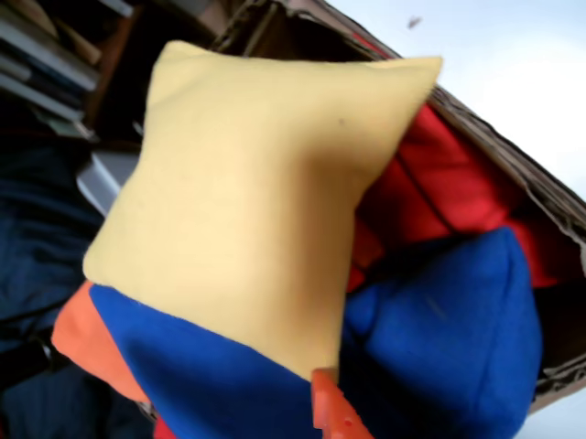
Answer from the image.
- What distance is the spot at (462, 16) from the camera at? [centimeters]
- Looks like 14.7 centimeters.
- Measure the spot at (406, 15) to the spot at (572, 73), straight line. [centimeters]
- It's about 7.8 centimeters.
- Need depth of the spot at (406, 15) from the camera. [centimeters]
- It's 15.6 centimeters away.
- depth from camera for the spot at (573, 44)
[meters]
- The spot at (573, 44) sits about 0.132 meters away.
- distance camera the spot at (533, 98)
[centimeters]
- Close to 14.2 centimeters.
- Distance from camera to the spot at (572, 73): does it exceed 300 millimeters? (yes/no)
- no
